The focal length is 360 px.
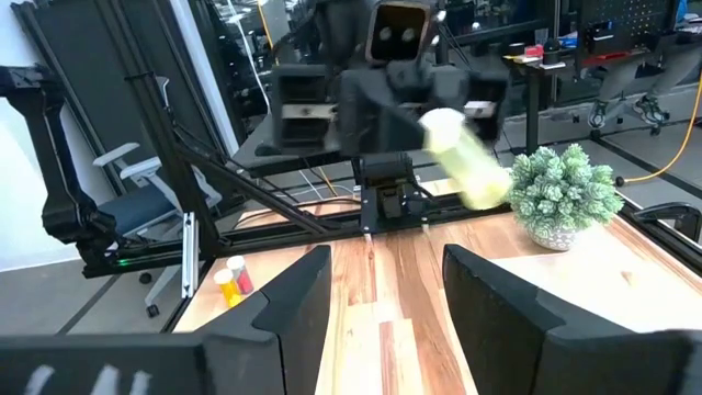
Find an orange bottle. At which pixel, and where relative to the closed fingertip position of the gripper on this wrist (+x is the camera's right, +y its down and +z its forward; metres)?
(229, 281), offset (-0.205, 0.109, 0.423)

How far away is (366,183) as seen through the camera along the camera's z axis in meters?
0.661

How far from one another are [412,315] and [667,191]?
228.9 cm

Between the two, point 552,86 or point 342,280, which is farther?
point 552,86

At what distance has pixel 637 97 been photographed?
293.5 cm

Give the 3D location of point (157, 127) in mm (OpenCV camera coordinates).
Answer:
(-326, -111, 571)

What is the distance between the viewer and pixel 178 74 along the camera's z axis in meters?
2.803

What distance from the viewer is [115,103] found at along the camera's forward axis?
7.893 feet

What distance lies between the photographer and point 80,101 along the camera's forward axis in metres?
2.347

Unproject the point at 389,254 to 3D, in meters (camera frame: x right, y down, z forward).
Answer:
(0.052, 0.097, 0.599)

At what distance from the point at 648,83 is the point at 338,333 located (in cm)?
345.7

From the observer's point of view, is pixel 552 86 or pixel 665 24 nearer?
pixel 665 24

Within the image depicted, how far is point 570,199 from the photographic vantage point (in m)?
0.464

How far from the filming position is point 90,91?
2356mm

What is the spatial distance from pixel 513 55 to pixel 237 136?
2.456 meters

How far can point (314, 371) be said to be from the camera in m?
0.083

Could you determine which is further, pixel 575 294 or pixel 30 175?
pixel 30 175

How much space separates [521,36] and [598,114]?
0.950m
